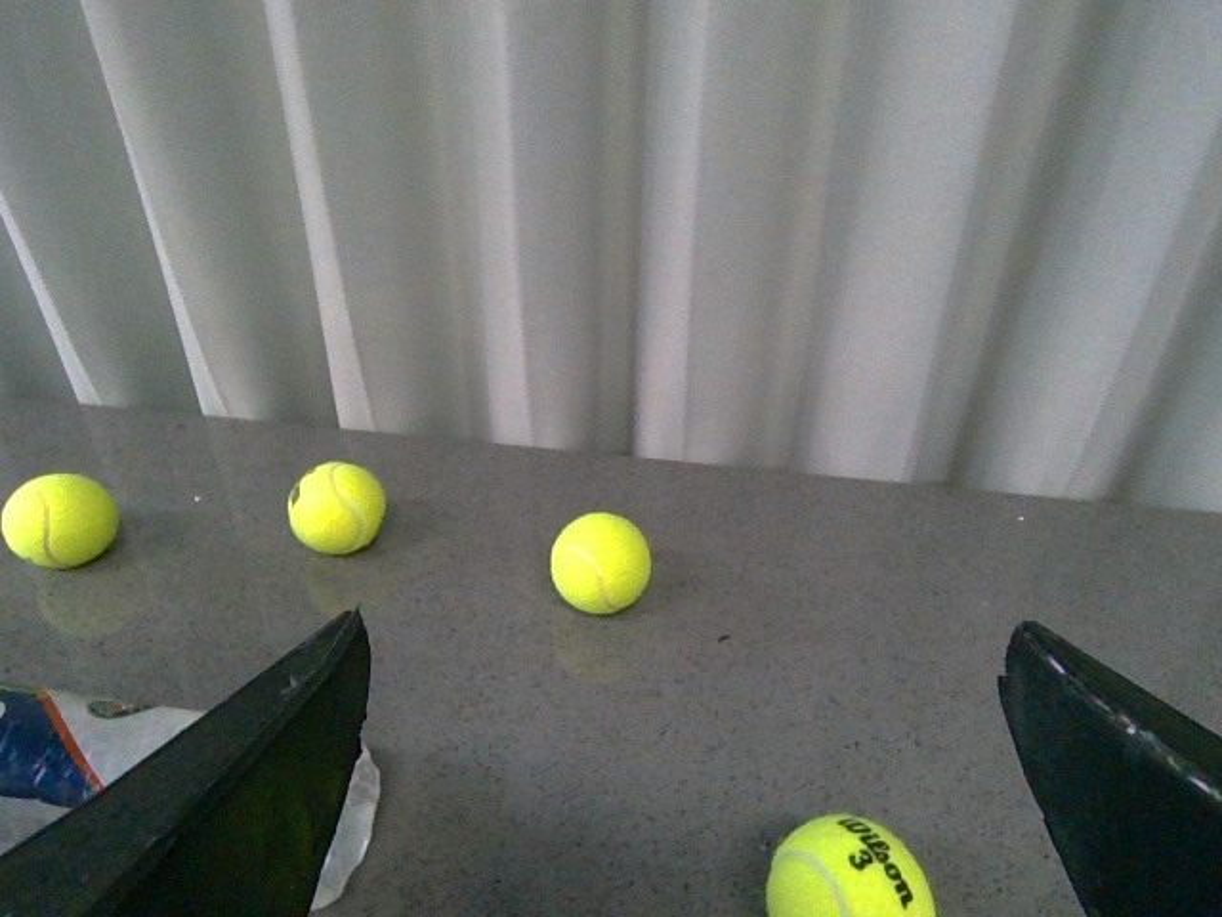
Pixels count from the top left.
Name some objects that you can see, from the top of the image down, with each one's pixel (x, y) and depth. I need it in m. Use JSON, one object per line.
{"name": "yellow tennis ball", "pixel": [337, 509], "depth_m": 0.537}
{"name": "yellow tennis ball", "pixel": [52, 520], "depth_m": 0.520}
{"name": "yellow tennis ball", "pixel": [600, 562], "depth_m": 0.492}
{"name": "yellow tennis ball", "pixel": [835, 864], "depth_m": 0.299}

